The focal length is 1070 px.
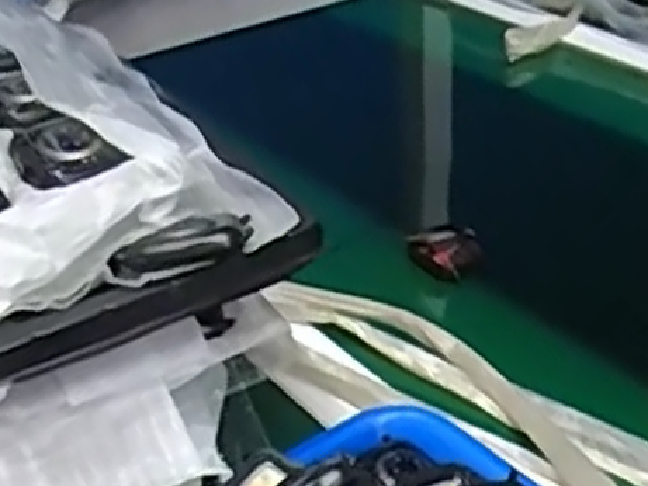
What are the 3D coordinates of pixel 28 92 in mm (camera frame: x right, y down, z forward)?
(-119, -61, 445)

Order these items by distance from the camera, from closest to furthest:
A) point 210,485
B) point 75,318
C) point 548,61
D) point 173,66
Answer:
point 75,318, point 210,485, point 548,61, point 173,66

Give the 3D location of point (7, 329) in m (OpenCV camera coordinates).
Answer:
(-0.105, 0.029, 0.364)

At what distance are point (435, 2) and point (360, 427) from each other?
64.1cm

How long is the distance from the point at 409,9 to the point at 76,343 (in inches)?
28.30

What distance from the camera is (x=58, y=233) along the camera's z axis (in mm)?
371

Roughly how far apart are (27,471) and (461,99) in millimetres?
764

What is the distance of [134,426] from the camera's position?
396 mm

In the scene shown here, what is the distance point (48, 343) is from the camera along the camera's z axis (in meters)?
0.370

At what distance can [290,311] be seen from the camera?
21.88 inches

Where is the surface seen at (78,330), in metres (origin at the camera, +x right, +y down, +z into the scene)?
(-0.084, 0.030, 0.373)

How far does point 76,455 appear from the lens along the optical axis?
0.389m

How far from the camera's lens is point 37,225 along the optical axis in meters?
0.367

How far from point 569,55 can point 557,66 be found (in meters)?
0.016

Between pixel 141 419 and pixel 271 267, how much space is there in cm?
7.5

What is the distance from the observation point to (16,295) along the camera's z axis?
0.362 m

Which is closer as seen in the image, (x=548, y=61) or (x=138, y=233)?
(x=138, y=233)

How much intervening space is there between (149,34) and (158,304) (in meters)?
1.213

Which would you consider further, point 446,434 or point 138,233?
point 446,434

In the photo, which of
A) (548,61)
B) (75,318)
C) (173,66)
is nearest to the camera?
(75,318)

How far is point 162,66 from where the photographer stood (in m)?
0.966

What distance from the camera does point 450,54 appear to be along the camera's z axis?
1.042 meters
